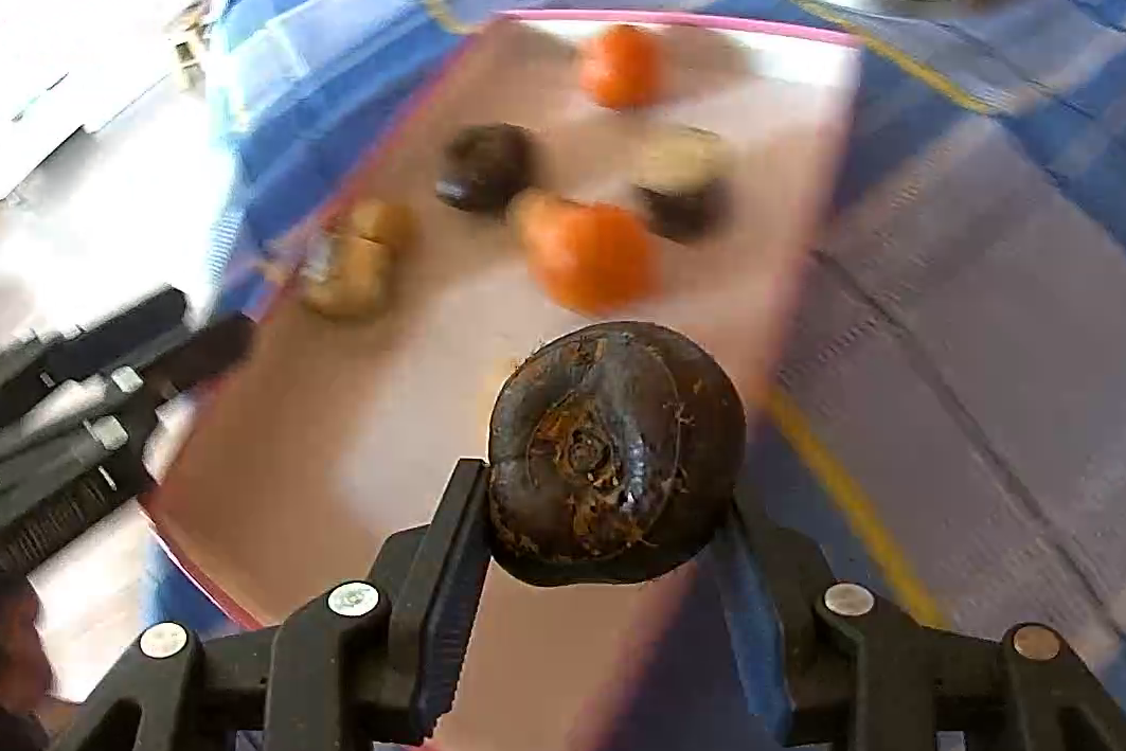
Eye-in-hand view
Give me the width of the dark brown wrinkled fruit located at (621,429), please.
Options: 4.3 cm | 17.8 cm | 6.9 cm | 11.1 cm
4.3 cm
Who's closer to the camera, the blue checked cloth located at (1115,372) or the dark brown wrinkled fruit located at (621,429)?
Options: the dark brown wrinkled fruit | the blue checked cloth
the dark brown wrinkled fruit
